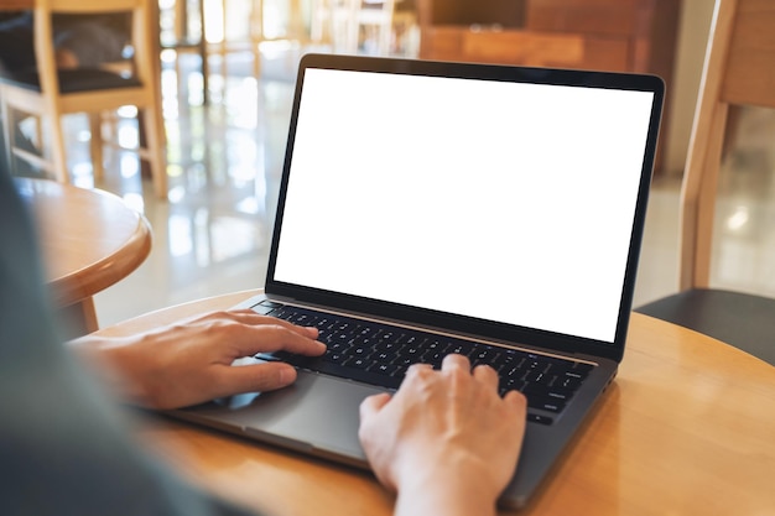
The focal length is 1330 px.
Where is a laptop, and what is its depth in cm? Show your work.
Position in the image: (452, 244)
Opposite edges: (225, 430), (656, 77)
Size in pixels = sqrt((656 - 225)^2 + (430 - 77)^2) = 557 px
Physical size: about 42.7 cm
Distance = focal length * physical size / size in pixels = 1330 * 42.7 / 557 = 102.0 cm
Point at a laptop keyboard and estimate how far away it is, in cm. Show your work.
Position in the image: (427, 348)
Opposite edges: (254, 308), (578, 385)
Size in pixels = sqrt((578 - 254)^2 + (385 - 308)^2) = 333 px
Physical size: about 24.2 cm
Distance = focal length * physical size / size in pixels = 1330 * 24.2 / 333 = 96.7 cm
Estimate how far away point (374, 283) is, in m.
1.067
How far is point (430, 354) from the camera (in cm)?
97.3
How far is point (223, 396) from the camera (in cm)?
90.2
